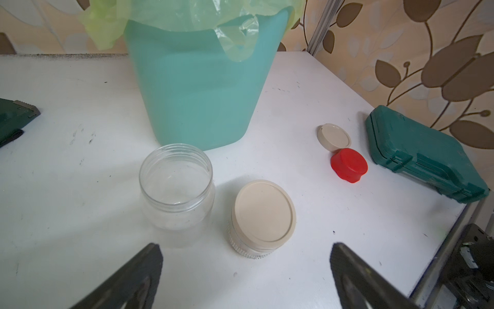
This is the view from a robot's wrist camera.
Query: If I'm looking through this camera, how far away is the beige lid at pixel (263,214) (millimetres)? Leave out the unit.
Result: 209
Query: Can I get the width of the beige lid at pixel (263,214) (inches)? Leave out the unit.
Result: 3.2
